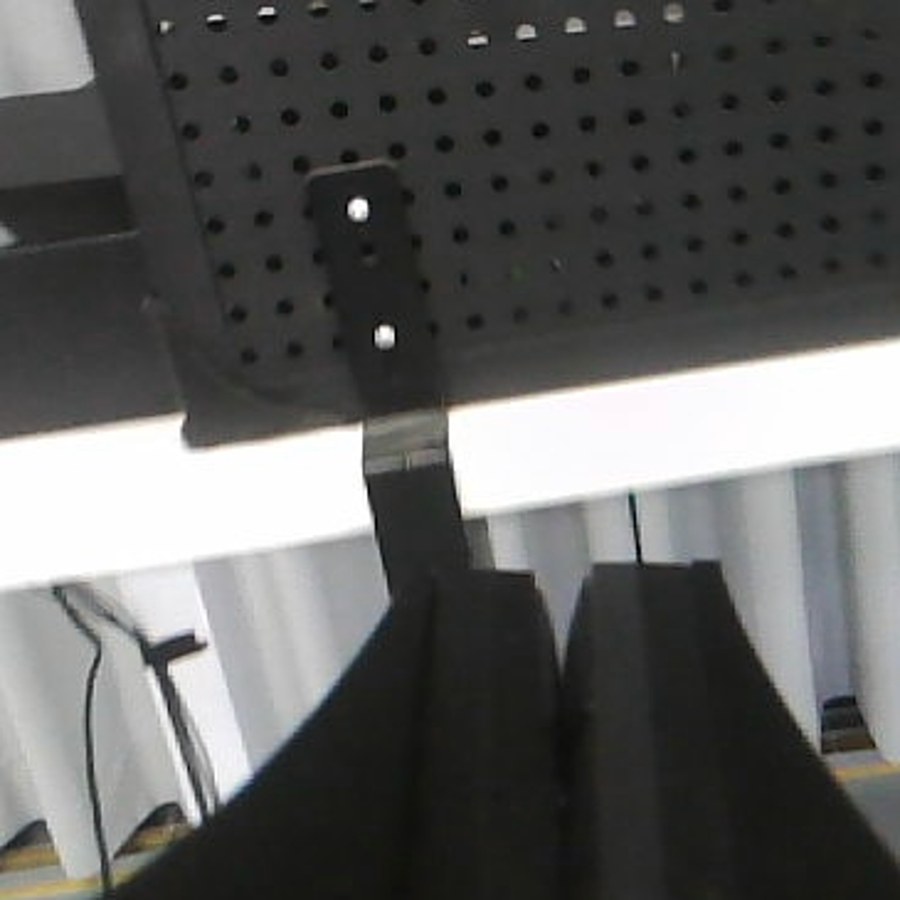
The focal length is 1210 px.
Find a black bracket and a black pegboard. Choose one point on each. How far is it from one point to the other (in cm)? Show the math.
Black bracket: at (356, 200), depth ≈ 41.8 cm
Black pegboard: at (733, 107), depth ≈ 42.0 cm
Offset in the image plane ≈ 13.4 cm
Depth offset = 42.0 − 41.8 = 0.2 cm
Total distance = √(offset in the image plane² + depth offset²) = √(13.4² + 0.2²) = 13.4 cm
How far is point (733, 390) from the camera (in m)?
0.432
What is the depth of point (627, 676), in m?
0.092
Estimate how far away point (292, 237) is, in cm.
42.5
